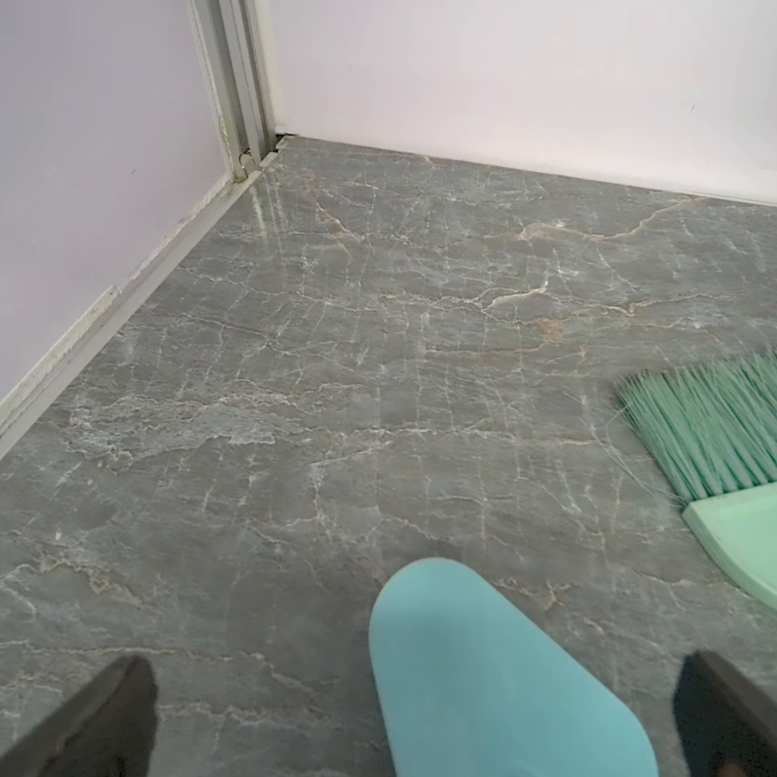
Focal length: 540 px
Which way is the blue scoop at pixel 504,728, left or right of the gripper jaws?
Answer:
right
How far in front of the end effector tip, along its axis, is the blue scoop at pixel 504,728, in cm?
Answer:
3.5
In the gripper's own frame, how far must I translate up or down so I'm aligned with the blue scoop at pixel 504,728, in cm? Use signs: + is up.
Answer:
-6.8
